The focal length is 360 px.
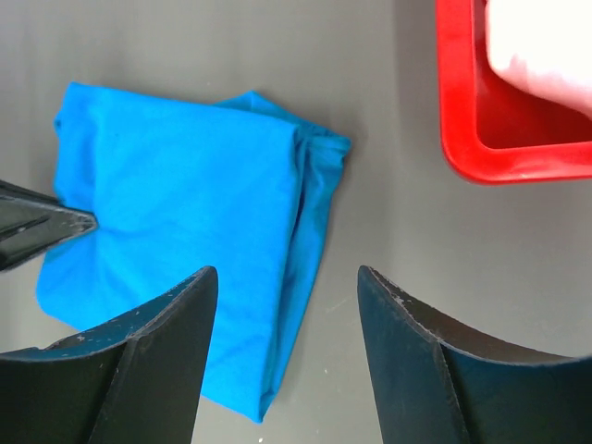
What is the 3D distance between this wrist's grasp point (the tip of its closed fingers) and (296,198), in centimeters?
8.9

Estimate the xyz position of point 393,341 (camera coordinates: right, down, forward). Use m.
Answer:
(0.027, 0.032, 0.098)

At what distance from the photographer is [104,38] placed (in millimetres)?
305

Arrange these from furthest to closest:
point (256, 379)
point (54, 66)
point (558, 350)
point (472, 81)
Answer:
point (54, 66), point (256, 379), point (558, 350), point (472, 81)

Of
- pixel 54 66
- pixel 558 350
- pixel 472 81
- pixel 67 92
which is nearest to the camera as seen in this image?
pixel 472 81

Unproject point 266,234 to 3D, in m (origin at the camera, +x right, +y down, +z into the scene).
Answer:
(-0.019, 0.006, 0.237)

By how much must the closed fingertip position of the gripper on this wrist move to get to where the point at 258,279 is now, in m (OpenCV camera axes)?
(-0.021, 0.016, 0.092)

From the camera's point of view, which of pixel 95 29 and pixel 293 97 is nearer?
pixel 293 97

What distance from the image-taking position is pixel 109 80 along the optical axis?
305mm

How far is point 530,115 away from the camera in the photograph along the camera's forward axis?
20.2 centimetres

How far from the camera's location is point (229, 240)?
0.820ft

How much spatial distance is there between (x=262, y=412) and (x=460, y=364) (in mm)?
224

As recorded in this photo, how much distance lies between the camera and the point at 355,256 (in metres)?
0.242

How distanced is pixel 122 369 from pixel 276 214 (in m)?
0.172

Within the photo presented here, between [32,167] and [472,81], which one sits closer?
[472,81]

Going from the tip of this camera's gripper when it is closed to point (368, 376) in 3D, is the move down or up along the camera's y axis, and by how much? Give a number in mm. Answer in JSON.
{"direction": "down", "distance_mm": 81}

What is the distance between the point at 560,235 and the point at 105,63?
35.7 cm

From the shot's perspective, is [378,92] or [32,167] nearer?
[378,92]

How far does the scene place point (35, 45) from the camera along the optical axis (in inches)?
13.08

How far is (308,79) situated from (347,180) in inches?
2.95

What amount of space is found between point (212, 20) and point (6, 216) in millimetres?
210

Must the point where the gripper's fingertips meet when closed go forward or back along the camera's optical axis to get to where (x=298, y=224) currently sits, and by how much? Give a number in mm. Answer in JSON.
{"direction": "forward", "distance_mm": 92}

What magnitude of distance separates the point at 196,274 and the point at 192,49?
21.5cm

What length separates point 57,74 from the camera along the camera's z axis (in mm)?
324

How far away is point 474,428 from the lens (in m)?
0.060

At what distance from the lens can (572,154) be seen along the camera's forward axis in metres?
0.135

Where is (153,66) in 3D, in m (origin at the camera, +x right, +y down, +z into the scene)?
(-0.115, -0.128, 0.289)
